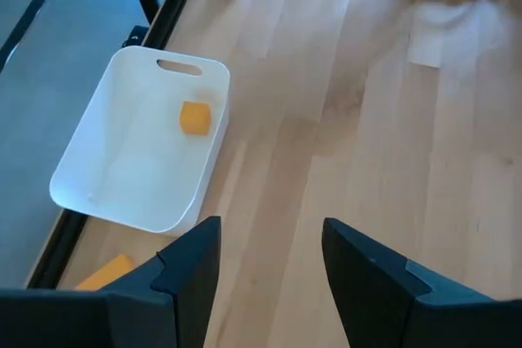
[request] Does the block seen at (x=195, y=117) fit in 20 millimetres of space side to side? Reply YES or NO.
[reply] NO
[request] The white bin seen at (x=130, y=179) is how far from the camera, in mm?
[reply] 395 millimetres, roughly.
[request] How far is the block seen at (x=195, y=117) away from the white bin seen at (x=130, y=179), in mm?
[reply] Approximately 113 millimetres.
